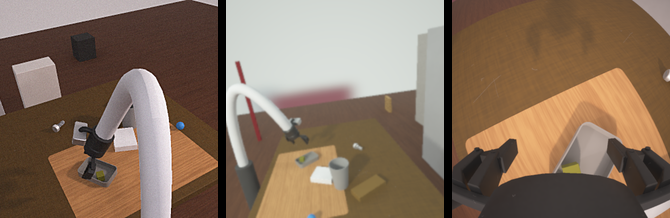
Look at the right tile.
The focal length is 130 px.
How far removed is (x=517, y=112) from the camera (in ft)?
0.682

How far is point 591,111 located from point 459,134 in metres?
0.247

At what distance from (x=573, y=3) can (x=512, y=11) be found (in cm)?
18.5

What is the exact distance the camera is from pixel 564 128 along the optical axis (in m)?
0.205

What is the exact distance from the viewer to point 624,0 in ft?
1.164

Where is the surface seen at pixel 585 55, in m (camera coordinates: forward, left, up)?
(0.248, -0.051, 0.110)

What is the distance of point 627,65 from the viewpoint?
0.250 metres

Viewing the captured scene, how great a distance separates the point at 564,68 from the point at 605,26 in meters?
0.188

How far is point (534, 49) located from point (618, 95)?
0.190 m

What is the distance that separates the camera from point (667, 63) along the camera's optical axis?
26.9 cm

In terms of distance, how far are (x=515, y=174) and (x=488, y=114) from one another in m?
0.110

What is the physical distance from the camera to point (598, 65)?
0.799 ft

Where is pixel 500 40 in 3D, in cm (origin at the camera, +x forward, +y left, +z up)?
(24.9, 14.1, 15.7)

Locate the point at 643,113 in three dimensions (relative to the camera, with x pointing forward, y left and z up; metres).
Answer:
(0.221, -0.161, -0.010)

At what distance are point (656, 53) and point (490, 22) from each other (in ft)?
1.569

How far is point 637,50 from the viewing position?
0.268 metres

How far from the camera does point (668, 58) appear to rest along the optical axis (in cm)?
27.6

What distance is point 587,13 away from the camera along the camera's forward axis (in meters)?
0.294
